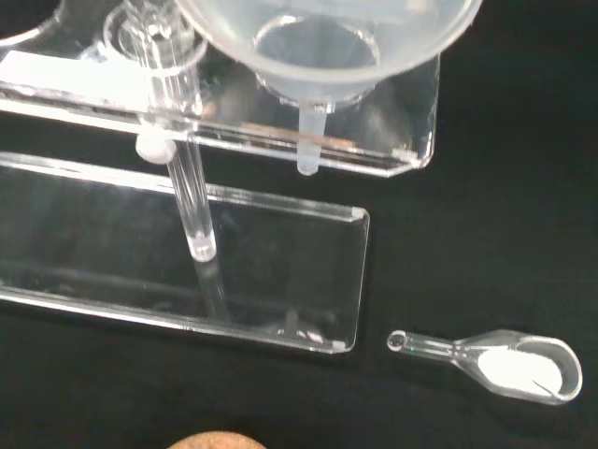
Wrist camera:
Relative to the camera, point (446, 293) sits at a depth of 35 centimeters.
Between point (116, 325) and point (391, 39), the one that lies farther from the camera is point (116, 325).
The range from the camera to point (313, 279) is 35 centimeters.
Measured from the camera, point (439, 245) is 37 centimeters away.
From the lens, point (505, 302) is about 35 centimeters away.
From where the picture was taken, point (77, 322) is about 33 centimeters away.
